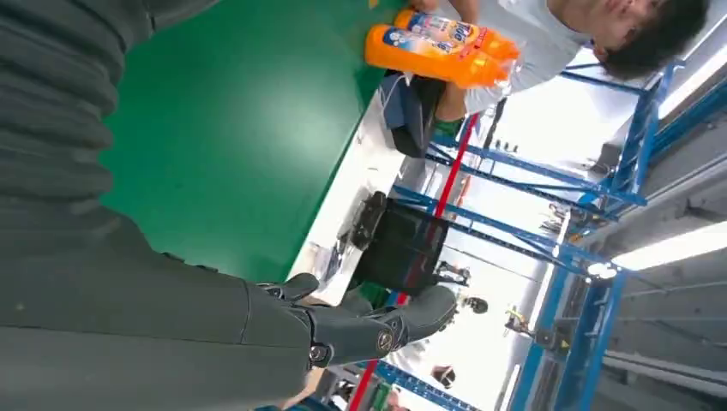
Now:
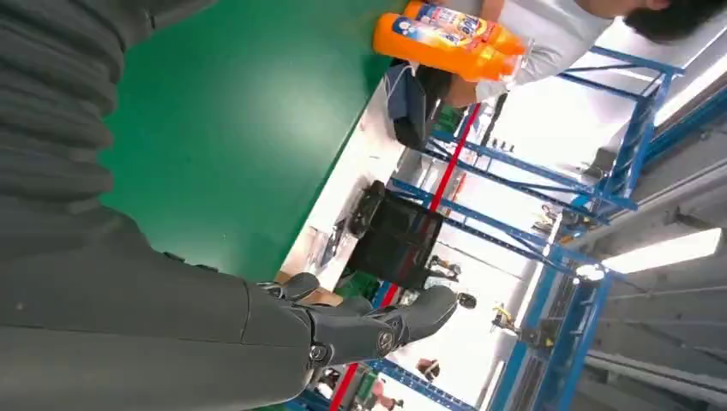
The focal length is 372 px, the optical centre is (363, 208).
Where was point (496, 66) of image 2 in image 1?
[491, 72]
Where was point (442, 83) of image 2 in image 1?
[437, 92]
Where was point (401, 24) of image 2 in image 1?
[391, 35]
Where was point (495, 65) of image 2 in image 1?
[490, 71]
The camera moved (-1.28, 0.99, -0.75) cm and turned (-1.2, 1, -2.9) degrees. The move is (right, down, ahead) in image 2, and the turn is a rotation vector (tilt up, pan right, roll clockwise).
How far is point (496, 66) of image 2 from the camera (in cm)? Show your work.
Same point in image 1: (491, 72)
Lens distortion: small
Without the rotation = (491, 72) rotated by (1.2, -1, 2.9) degrees = (492, 70)
Parallax in x = 492 - 496 = -4 px, too small to triangulate
Estimated depth: about 68.7 cm
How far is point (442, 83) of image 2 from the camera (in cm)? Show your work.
Same point in image 1: (437, 92)
Lens distortion: small
Without the rotation = (437, 92) rotated by (1.2, -1, 2.9) degrees = (437, 88)
Parallax in x = 437 - 442 = -5 px, too small to triangulate
Estimated depth: about 114.5 cm
